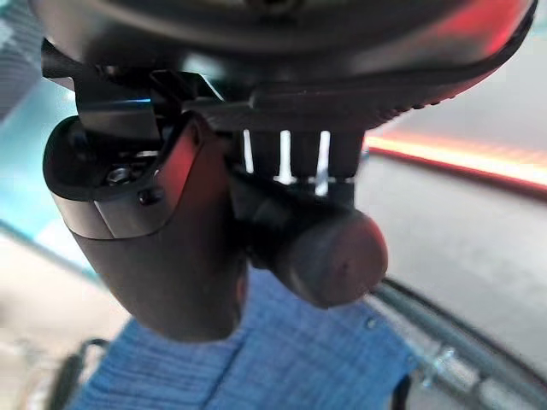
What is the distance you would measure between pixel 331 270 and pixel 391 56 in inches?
2.20

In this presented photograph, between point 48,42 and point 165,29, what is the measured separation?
0.030 m

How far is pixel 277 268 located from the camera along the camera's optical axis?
80 mm

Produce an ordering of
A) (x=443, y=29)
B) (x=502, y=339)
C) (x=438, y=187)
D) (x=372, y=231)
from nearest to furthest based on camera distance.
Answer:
(x=443, y=29)
(x=372, y=231)
(x=502, y=339)
(x=438, y=187)

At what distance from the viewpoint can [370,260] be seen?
0.083m

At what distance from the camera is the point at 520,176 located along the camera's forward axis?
757 millimetres

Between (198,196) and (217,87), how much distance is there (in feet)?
0.088

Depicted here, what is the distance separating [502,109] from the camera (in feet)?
2.259

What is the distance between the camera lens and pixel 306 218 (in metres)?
0.079

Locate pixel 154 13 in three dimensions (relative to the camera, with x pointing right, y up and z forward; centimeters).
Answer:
(-2.0, 3.4, 4.3)

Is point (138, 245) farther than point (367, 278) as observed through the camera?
No

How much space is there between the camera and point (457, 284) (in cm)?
73.7

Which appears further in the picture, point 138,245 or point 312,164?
point 312,164

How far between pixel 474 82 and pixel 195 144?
69mm

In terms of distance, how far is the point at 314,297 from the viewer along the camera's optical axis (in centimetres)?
7.8

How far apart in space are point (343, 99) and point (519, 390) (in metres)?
0.419

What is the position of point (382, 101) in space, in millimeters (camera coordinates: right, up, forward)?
(27, 27, 62)

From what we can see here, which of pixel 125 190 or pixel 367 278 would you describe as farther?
pixel 367 278

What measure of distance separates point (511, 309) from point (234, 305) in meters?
0.817

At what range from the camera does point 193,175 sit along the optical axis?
0.212 feet

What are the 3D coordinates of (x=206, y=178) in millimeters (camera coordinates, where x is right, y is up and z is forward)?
(-18, 10, 68)

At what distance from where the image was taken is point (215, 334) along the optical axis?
0.270 ft

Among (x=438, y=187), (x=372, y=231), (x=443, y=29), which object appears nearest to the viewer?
(x=443, y=29)
